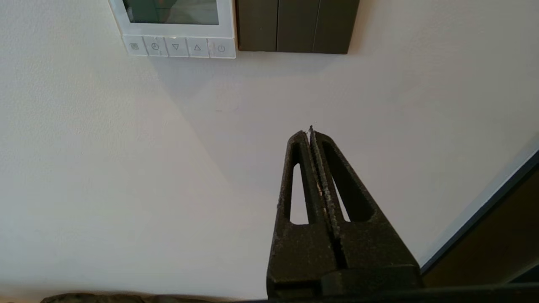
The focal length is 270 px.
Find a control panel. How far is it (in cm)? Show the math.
Pixel: (177, 25)
Endpoints: (119, 29), (235, 29)
Apparent span = 235 - 119 = 116 px
Actual span ≈ 8.4 cm
Distance from the camera = focal length × actual span / apparent span = 270 × 8.4 / 116 = 19.6 cm
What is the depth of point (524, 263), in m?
0.558
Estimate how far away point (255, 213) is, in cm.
40.3
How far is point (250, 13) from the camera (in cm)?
19.1
